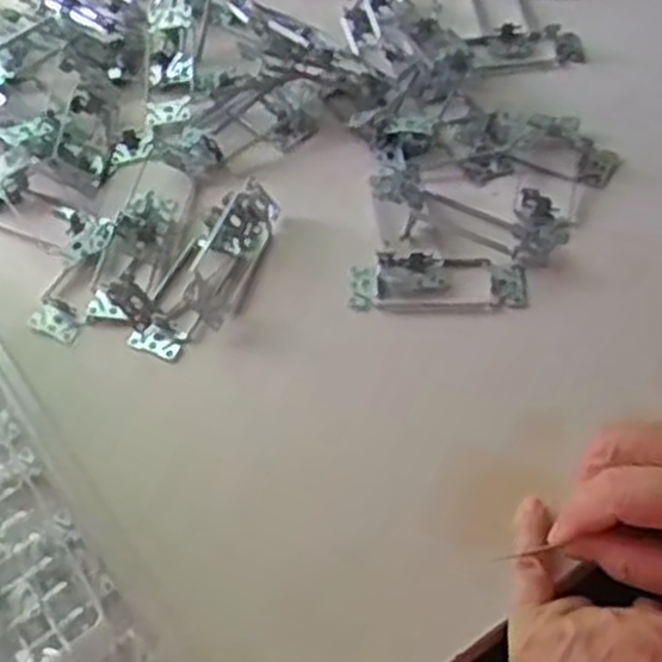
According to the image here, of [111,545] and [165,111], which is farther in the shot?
[165,111]

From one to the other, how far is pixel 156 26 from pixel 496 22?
26.0cm

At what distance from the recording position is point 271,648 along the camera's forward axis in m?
0.466

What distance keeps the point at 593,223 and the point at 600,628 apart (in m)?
0.261

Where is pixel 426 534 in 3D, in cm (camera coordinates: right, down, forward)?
(5.0, 10.6, 49.4)

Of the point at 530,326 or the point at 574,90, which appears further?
the point at 574,90

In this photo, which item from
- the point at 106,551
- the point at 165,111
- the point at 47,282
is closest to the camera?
the point at 106,551

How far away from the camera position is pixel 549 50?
0.678 metres

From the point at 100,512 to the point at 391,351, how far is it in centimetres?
18.6

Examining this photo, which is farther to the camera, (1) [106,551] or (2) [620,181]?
(2) [620,181]

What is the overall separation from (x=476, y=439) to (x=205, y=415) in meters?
0.155

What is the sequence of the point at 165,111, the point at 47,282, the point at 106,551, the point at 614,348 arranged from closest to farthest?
the point at 106,551, the point at 614,348, the point at 47,282, the point at 165,111

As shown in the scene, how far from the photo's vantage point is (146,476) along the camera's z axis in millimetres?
520

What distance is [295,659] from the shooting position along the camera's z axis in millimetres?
461

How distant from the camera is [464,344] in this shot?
1.801ft

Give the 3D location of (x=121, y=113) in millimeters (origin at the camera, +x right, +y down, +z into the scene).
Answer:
(-150, -155, 678)

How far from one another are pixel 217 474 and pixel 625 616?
0.226 metres

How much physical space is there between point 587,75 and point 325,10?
0.205 m

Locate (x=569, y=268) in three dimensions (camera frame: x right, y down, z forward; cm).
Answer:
(14.2, -3.7, 56.8)

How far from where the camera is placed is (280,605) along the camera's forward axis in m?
0.483

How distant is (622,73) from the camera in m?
0.675

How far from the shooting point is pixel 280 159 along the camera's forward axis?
25.32 inches

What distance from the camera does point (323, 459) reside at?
530mm
